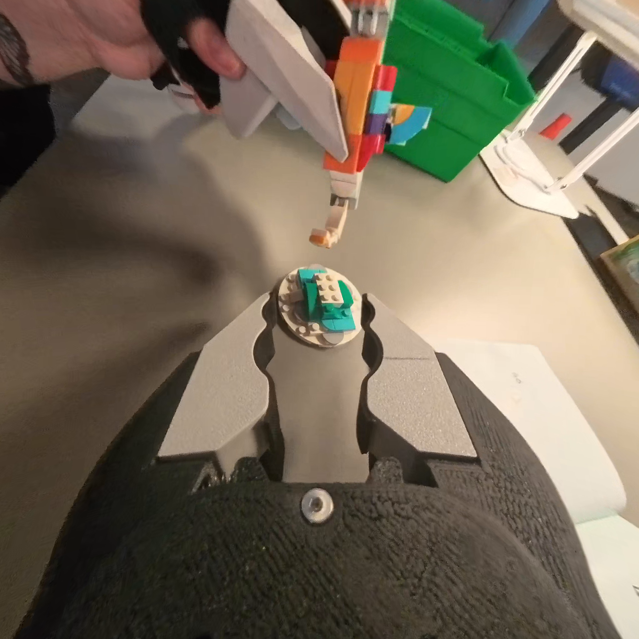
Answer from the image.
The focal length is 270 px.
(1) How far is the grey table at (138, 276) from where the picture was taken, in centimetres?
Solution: Around 15.8 centimetres
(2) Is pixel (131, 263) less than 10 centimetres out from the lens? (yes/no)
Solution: No
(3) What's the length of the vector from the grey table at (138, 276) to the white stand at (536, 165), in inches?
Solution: Around 24.7 inches
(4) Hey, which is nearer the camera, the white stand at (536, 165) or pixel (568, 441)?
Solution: Pixel (568, 441)
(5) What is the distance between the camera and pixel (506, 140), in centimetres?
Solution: Around 47.7 centimetres
